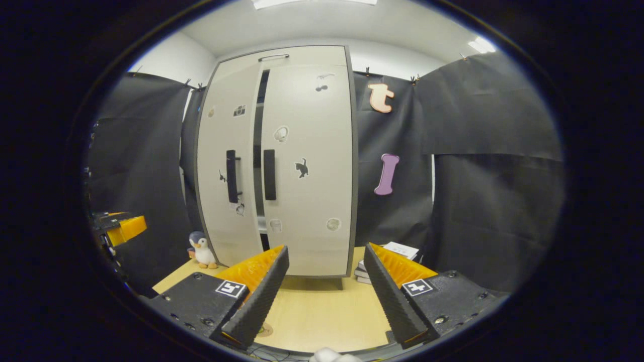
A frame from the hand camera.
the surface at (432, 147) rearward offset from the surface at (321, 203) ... 40 cm
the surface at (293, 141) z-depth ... 39 cm
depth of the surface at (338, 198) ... 43 cm
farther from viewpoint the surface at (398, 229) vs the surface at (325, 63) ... the surface at (398, 229)
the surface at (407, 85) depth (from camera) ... 85 cm
